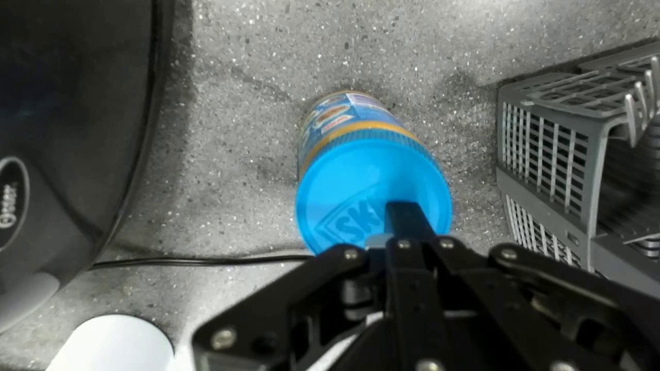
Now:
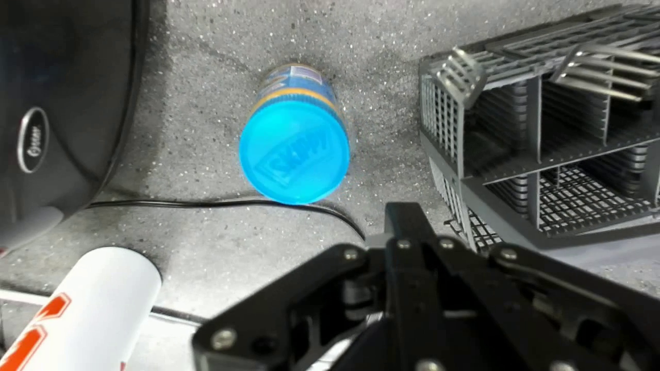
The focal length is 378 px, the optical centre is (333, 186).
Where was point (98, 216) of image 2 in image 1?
[99, 278]
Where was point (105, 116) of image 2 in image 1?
[113, 160]
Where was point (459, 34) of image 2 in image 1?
[547, 53]
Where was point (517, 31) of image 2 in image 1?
[617, 48]
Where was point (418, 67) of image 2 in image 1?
[497, 93]
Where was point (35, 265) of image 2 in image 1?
[20, 338]
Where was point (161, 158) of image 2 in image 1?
[178, 207]
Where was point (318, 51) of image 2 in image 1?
[375, 76]
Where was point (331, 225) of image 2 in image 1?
hidden
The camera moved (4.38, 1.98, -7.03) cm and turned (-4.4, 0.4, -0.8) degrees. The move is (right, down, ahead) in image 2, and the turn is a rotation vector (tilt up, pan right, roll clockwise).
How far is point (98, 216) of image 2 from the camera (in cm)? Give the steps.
Match in image 1: (99, 278)
Lens distortion: small
Without the rotation = (99, 278) rotated by (4.4, -0.4, 0.8) degrees = (98, 245)
Disparity in y = 245 - 216 = 29 px
Pixels from centre = 245 - 186 = 59 px
Depth = (focal length × move down - pixels from centre × move ahead) / disparity = (378 × 1.98 - 59 × (-7.03)) / 29 = (748.44 - (-414.77)) / 29 = 1163.21 / 29 = 40.1 cm
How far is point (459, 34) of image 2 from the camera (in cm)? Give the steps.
Match in image 1: (547, 53)
Lens distortion: small
Without the rotation = (547, 53) rotated by (4.4, -0.4, 0.8) degrees = (552, 23)
Disparity in x = 552 - 459 = 93 px
Pixels from centre = 552 - 333 = 219 px
Depth = (focal length × move right - pixels from centre × move ahead) / disparity = (378 × 4.38 - 219 × (-7.03)) / 93 = (1655.64 - (-1539.57)) / 93 = 3195.21 / 93 = 34.4 cm
